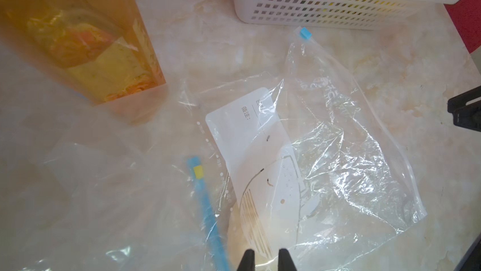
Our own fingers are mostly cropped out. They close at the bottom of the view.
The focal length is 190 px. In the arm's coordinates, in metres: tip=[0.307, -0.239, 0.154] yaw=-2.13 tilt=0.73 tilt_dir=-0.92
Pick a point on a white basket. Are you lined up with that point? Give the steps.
White basket: at (340, 4)
Going straight down, the gripper lands at: (232, 219)
Gap right in the image ≈ 0.124 m
Gap up in the image ≈ 0.256 m
Image right, in the arm's axes = (cos(yaw), sin(yaw)) = (cos(-2.13), sin(-2.13)) = (-0.531, -0.848)
Image up, in the arm's axes = (-sin(yaw), cos(yaw)) = (0.848, -0.531)
Move = gap right · image right + gap up · image up = 0.124 · (-0.531, -0.848) + 0.256 · (0.848, -0.531) = (0.151, -0.241) m
New position = tip + move = (0.307, -0.239) + (0.151, -0.241) = (0.458, -0.480) m
Distance to move = √(0.151² + (-0.241)²) = 0.284 m
Lined up (within 0.02 m)? 0.284 ≥ 0.02, so no
